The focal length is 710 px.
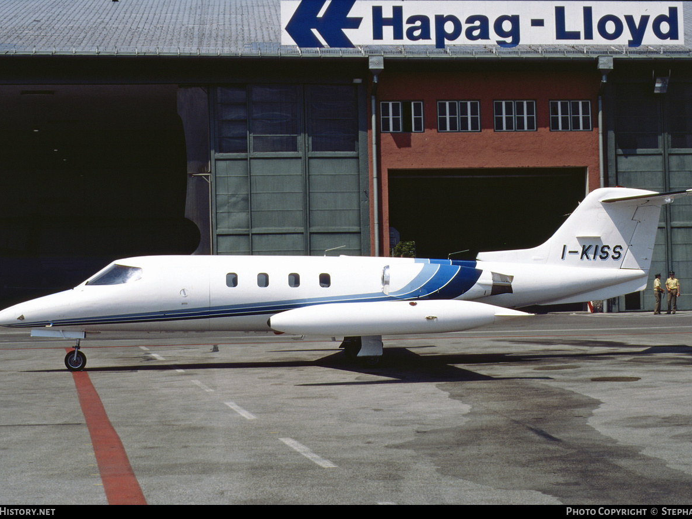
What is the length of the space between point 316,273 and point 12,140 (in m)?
48.7

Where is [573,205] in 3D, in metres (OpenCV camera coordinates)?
(12.93, -3.05, 40.12)

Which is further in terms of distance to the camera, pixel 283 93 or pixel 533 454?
pixel 283 93

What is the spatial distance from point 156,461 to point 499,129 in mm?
31916

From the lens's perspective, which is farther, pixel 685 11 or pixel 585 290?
pixel 685 11

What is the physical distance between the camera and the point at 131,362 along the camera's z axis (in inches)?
761

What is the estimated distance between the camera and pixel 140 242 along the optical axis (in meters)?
61.7

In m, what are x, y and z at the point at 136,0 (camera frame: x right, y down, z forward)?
(-12.67, -15.64, 43.23)

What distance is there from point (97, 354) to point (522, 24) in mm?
26429

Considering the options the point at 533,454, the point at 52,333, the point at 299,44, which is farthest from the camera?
the point at 299,44

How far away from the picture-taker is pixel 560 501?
7.08 meters

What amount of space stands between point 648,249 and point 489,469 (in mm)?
14055

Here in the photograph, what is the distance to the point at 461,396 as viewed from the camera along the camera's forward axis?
13448mm

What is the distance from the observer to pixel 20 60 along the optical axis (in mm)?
35764

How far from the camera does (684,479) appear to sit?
781cm

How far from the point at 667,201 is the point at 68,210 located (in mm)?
51833

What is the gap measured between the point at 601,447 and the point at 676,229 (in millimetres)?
32481

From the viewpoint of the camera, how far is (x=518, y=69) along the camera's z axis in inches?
1473

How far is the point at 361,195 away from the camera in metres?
37.2

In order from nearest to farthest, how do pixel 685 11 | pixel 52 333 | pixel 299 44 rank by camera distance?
pixel 52 333 → pixel 299 44 → pixel 685 11

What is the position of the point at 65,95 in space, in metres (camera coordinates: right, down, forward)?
(-15.82, -9.25, 40.38)

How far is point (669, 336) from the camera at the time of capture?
79.5ft

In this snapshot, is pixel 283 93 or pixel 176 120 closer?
pixel 283 93
